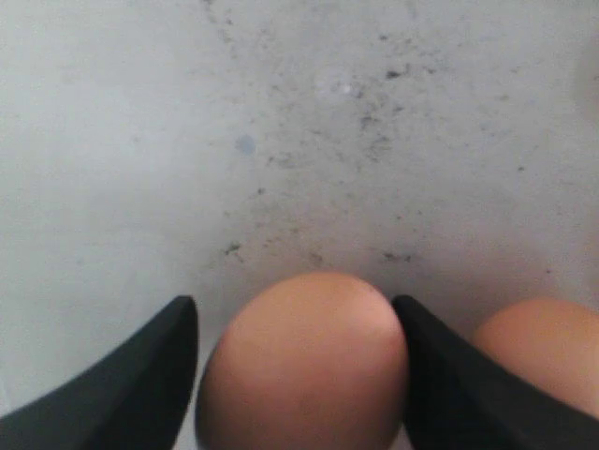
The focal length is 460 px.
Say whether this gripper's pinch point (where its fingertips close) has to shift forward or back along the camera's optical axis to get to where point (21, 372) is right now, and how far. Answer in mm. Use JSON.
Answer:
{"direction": "forward", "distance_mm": 23}

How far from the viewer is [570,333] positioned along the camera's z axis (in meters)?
0.096

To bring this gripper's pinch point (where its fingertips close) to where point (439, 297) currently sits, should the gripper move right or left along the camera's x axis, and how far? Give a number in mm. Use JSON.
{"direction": "right", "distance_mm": 39}

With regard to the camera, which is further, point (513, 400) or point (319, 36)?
point (319, 36)

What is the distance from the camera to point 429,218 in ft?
0.391

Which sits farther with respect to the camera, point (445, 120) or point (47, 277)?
point (47, 277)

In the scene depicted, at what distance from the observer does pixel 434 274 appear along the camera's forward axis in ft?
0.409

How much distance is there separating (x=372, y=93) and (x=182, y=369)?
78 mm

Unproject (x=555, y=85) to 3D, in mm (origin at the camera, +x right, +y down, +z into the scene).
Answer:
(59, -27, 106)

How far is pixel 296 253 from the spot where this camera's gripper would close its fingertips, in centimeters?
1.9

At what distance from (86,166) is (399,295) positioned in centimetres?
8.9

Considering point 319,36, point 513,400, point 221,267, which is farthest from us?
point 221,267

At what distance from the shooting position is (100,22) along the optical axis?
10.7 cm

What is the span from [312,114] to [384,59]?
0.81 inches

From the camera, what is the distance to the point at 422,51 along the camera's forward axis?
0.345 feet

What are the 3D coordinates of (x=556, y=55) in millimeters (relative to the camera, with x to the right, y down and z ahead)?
(58, -33, 104)

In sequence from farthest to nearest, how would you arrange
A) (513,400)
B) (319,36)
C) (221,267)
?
(221,267) > (319,36) > (513,400)

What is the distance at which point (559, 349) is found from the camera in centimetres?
9.4

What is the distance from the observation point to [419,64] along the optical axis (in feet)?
0.348

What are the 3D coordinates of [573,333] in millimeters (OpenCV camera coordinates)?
(57, 26, 96)

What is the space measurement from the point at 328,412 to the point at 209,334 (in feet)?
0.183

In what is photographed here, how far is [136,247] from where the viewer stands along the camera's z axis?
12.6 centimetres

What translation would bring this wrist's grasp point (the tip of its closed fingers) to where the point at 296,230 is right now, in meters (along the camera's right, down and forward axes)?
(0.000, -0.025, 0.002)

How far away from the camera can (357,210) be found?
0.392ft

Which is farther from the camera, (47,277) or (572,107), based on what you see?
(47,277)

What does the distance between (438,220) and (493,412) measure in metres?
0.057

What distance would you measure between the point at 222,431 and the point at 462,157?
0.082m
